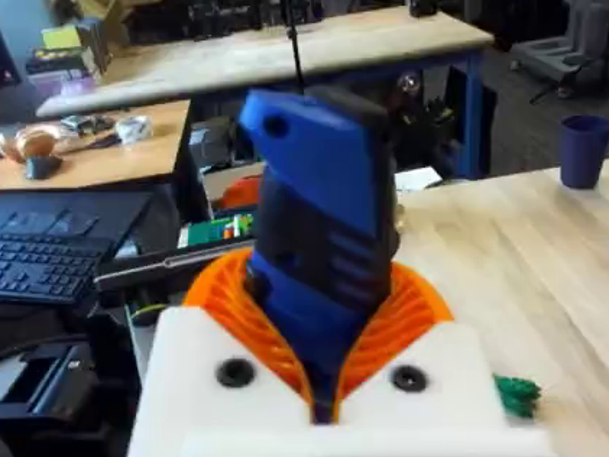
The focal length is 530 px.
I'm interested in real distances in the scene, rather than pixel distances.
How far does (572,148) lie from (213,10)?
275.8 cm

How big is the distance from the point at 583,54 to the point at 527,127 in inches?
40.89

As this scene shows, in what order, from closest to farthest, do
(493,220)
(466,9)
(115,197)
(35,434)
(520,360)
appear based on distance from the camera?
(35,434)
(520,360)
(493,220)
(115,197)
(466,9)

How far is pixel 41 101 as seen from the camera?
2371 mm

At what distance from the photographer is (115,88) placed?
7.892 ft

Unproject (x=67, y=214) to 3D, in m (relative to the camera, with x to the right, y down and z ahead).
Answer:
(-0.440, -0.026, 0.986)

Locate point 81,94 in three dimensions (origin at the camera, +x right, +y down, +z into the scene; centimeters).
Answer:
(-98.2, -59.1, 234.4)

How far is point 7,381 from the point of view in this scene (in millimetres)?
356

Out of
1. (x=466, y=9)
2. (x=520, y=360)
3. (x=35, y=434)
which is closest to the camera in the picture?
(x=35, y=434)

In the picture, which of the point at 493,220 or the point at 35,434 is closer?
the point at 35,434

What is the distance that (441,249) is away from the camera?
76.0 cm

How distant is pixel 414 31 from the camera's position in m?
2.70

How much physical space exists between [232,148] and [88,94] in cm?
82.4

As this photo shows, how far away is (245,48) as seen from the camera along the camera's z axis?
2.79 metres

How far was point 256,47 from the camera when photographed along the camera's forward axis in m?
2.79

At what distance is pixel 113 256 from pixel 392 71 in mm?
1899

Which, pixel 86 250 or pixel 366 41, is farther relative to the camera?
pixel 366 41

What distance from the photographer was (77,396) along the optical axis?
0.34m

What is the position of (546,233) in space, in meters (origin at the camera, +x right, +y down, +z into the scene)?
(0.347, 0.007, 0.757)

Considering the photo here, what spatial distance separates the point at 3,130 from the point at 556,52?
3.93 metres

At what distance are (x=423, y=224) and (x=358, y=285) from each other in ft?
2.29

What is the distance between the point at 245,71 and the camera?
2384 millimetres

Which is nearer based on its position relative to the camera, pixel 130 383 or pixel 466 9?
pixel 130 383
